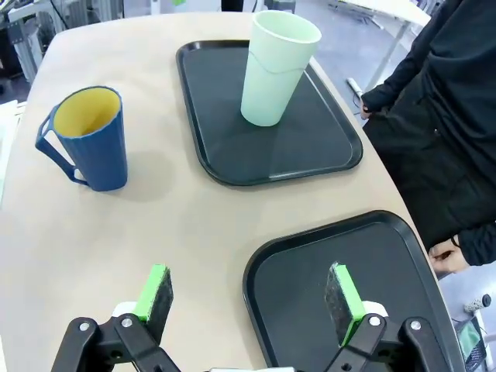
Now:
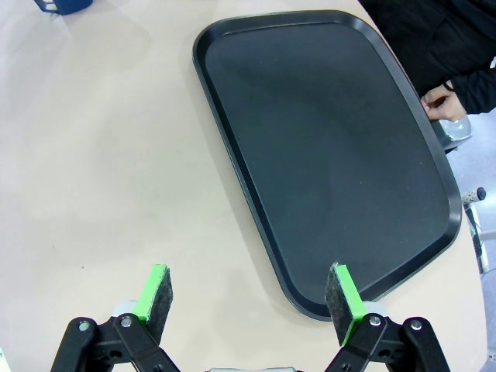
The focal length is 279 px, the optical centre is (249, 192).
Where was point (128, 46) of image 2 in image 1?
[171, 259]
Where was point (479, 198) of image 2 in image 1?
[484, 305]
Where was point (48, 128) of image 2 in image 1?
hidden
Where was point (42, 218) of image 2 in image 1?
out of view
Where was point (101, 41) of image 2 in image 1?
[141, 244]
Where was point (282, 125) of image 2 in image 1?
[321, 355]
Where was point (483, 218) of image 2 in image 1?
[489, 319]
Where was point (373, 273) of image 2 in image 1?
out of view
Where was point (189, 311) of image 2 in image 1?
out of view
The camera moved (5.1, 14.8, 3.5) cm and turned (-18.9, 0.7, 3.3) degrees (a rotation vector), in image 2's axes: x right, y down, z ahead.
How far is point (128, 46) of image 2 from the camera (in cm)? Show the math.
In image 1: (171, 259)
Lens distortion: too large to triangulate
Estimated depth ≈ 27.1 cm
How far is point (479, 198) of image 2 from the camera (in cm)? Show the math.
In image 1: (484, 305)
Lens distortion: too large to triangulate
Estimated depth ≈ 117.5 cm
